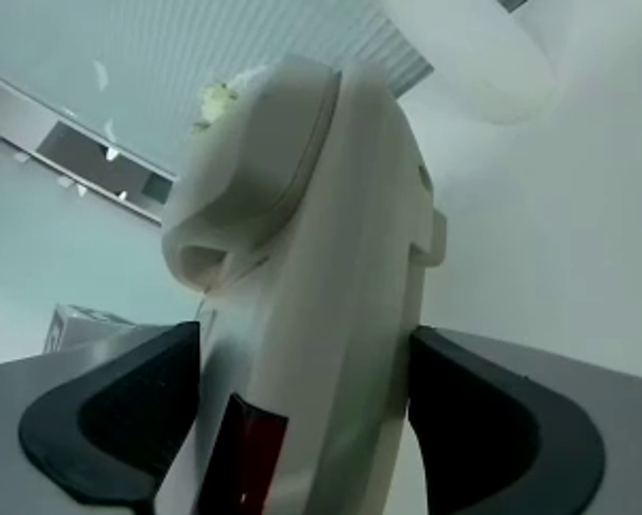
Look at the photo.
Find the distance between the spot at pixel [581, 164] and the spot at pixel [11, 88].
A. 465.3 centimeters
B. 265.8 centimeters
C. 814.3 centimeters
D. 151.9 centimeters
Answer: D. 151.9 centimeters
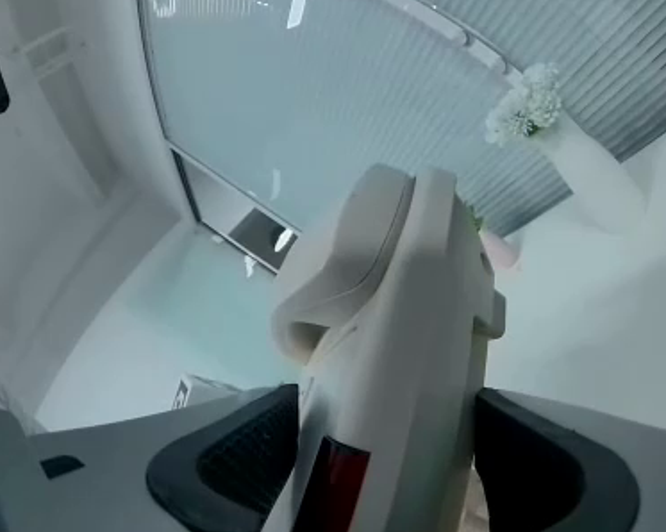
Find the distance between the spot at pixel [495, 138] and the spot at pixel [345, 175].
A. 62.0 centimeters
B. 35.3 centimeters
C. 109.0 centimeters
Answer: A. 62.0 centimeters
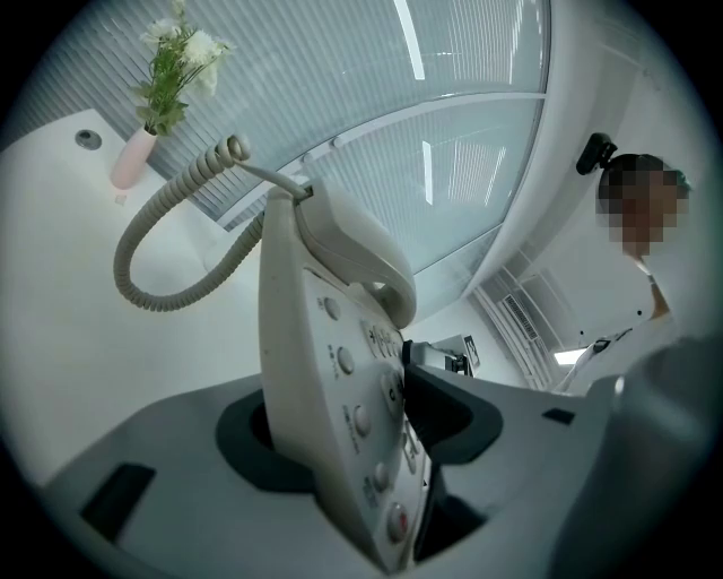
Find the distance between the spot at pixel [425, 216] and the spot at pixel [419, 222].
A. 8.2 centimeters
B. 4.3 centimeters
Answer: B. 4.3 centimeters
